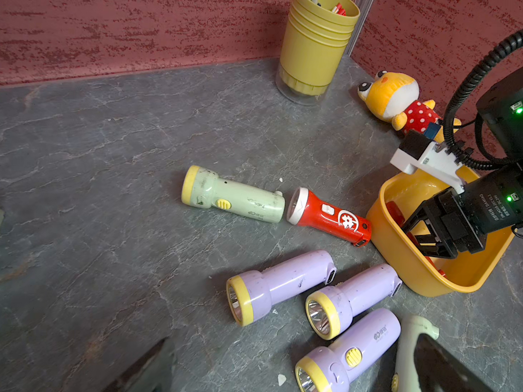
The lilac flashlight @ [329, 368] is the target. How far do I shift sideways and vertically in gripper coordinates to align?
Shift 0.031 metres to the right and 0.123 metres down.
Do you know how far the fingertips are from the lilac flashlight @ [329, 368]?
The lilac flashlight @ [329, 368] is 0.144 metres away.
